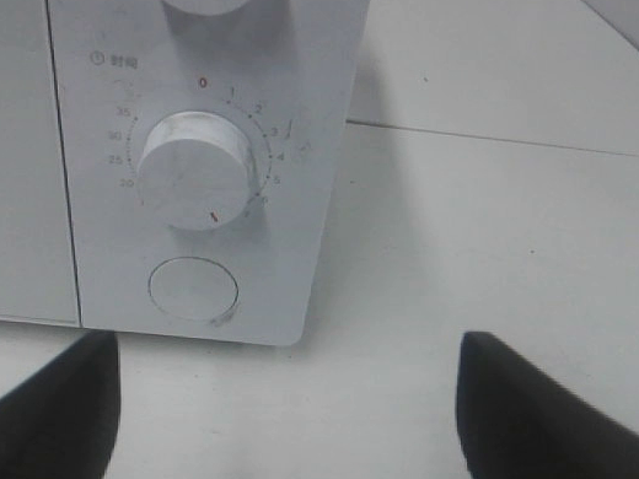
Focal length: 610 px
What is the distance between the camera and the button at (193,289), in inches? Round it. Depth: 10 in.
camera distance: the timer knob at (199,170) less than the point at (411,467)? yes
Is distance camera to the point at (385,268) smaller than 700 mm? yes
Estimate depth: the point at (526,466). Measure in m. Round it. I'd estimate 0.10 m.
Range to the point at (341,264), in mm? About 345 mm.
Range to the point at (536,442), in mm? 94 mm or so.
